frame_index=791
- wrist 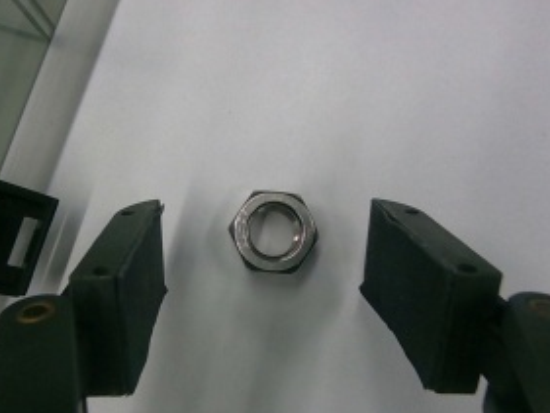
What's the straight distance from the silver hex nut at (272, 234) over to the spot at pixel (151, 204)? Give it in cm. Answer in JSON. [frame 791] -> {"result_cm": 3.9}
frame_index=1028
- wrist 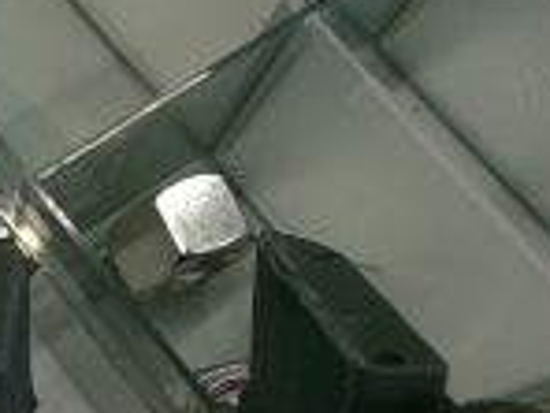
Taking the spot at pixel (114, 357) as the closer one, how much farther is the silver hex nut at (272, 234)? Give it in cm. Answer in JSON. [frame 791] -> {"result_cm": 5.3}
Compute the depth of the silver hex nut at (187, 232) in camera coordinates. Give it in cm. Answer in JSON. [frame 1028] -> {"result_cm": 11.0}
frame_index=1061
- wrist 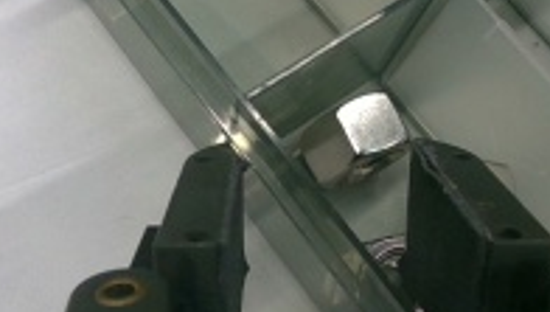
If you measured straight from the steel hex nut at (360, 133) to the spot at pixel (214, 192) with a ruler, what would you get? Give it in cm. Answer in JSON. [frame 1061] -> {"result_cm": 3.8}
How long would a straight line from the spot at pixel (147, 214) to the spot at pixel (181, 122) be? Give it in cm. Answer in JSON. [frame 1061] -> {"result_cm": 2.2}
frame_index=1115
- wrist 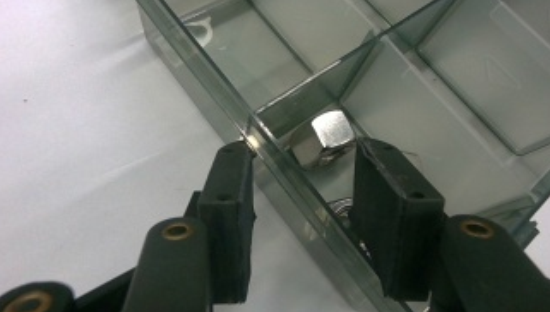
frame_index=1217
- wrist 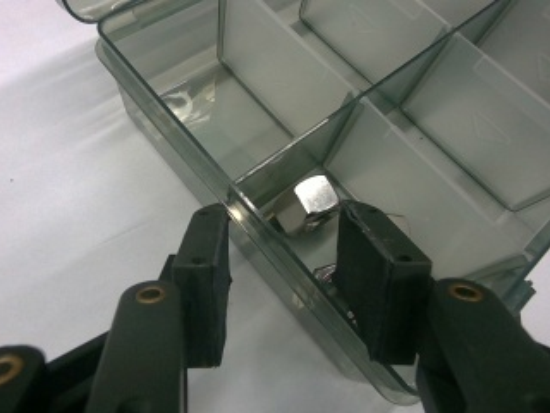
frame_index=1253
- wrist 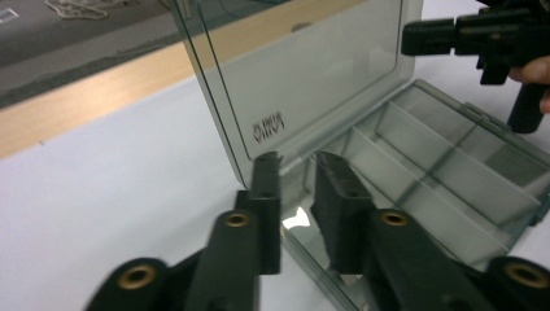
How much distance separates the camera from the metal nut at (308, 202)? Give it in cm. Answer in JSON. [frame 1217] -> {"result_cm": 11.7}
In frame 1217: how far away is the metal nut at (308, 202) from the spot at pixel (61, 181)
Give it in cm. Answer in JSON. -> {"result_cm": 8.7}
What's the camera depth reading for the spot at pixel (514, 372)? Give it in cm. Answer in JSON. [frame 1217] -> {"result_cm": 4.8}
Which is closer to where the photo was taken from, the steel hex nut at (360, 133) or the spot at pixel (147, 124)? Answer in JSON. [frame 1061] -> {"result": "steel hex nut at (360, 133)"}
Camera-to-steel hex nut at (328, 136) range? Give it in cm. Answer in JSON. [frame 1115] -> {"result_cm": 10.6}
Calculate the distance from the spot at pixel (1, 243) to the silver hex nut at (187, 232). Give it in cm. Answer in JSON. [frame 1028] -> {"result_cm": 2.7}
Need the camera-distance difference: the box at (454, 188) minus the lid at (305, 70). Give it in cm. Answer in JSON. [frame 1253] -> {"result_cm": 4.2}
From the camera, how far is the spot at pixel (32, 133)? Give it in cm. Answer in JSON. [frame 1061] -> {"result_cm": 13.0}
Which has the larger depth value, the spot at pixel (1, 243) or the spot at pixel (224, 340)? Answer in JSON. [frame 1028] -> {"result": "spot at pixel (224, 340)"}
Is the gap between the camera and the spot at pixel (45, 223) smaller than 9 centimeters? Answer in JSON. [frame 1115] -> {"result": false}
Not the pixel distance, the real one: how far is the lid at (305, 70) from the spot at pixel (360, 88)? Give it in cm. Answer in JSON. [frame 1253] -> {"result_cm": 6.6}
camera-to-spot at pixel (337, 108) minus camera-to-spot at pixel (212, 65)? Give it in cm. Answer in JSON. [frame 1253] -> {"result_cm": 7.5}
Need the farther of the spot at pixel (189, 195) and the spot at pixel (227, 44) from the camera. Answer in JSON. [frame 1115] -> {"result": "spot at pixel (227, 44)"}
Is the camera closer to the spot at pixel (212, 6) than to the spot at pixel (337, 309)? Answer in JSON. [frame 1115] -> {"result": false}
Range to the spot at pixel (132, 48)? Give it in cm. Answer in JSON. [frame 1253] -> {"result_cm": 144.4}
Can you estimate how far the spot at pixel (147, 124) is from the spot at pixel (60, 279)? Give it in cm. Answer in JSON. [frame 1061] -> {"result_cm": 3.7}
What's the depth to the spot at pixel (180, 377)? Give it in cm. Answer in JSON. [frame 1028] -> {"result_cm": 8.8}
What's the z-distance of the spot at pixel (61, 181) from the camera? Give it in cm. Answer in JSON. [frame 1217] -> {"result_cm": 12.8}
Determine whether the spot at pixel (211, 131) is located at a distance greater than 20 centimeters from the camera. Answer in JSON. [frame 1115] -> {"result": false}
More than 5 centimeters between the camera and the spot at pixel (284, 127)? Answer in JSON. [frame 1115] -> {"result": true}
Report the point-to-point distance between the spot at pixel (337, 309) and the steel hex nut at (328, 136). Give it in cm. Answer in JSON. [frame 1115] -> {"result_cm": 5.7}
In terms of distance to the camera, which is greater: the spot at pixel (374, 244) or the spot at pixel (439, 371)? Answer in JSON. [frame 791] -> {"result": "spot at pixel (374, 244)"}
